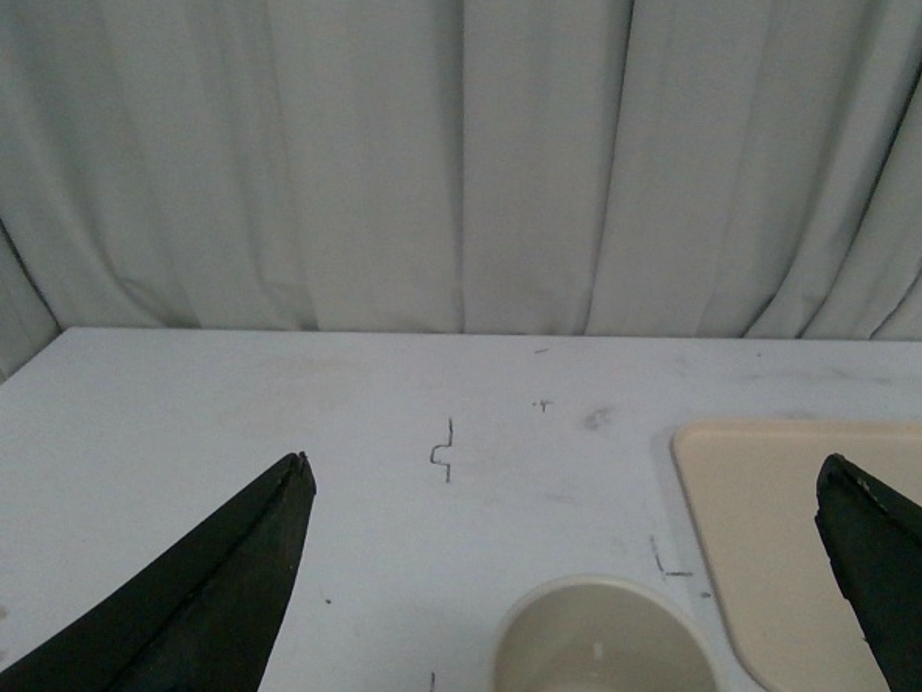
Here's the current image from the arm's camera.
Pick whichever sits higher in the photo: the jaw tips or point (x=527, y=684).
The jaw tips.
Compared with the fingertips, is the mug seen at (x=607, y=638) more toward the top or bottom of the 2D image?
Bottom.
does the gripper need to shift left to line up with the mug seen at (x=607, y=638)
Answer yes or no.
No.
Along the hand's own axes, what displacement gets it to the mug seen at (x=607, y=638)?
4.6 cm right / 21.3 cm down / 10.8 cm forward.
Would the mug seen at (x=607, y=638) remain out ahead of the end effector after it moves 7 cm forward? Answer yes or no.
Yes.
